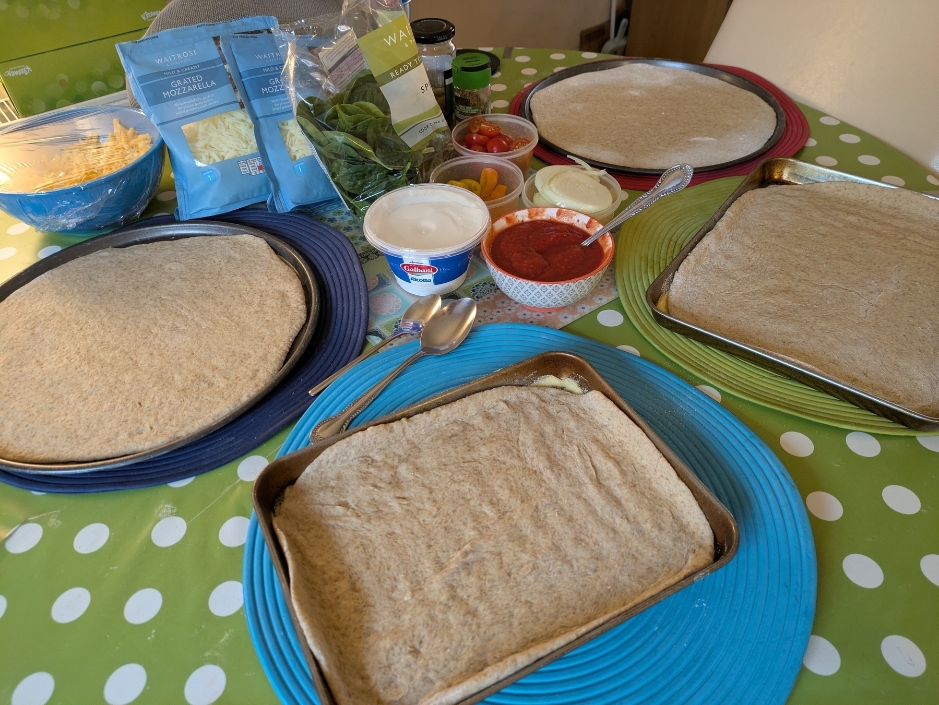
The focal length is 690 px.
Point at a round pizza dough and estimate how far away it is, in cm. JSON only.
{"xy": [652, 117], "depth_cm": 84.6}
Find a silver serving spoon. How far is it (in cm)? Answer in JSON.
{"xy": [430, 344], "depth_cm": 57.1}
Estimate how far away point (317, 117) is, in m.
0.64
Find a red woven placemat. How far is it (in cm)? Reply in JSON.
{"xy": [647, 182], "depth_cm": 74.6}
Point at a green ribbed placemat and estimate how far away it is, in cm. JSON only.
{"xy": [698, 357], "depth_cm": 57.6}
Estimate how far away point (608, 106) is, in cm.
86.8
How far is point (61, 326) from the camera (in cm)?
60.2
